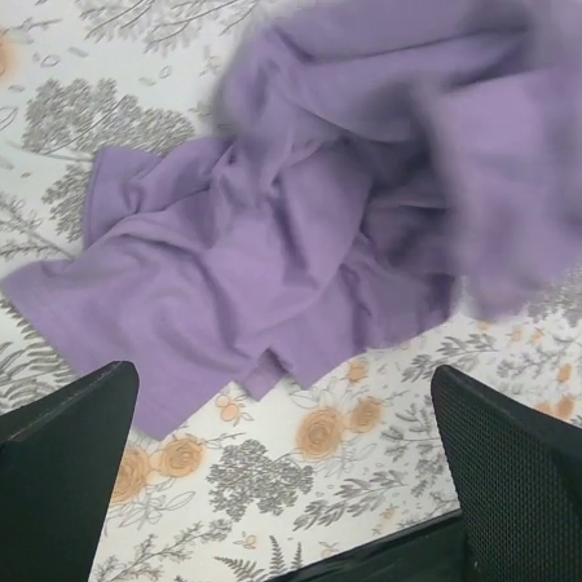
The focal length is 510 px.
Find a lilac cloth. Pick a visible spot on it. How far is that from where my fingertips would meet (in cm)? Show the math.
Where the fingertips would meet: pixel (280, 376), depth ≈ 14.9 cm
Lilac cloth: pixel (417, 149), depth ≈ 30.1 cm
Forward = object depth - fingertip depth = 30.1 - 14.9 = 15.2 cm
Right of the fingertips ≈ 8.0 cm
Down from the fingertips ≈ -11.7 cm
Distance = √(forward² + right² + down²) = √(15.2² + 8.0² + (-11.7)²) = 20.8 cm
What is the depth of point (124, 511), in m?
0.316
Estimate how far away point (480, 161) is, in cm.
26.4
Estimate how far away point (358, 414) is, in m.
0.391
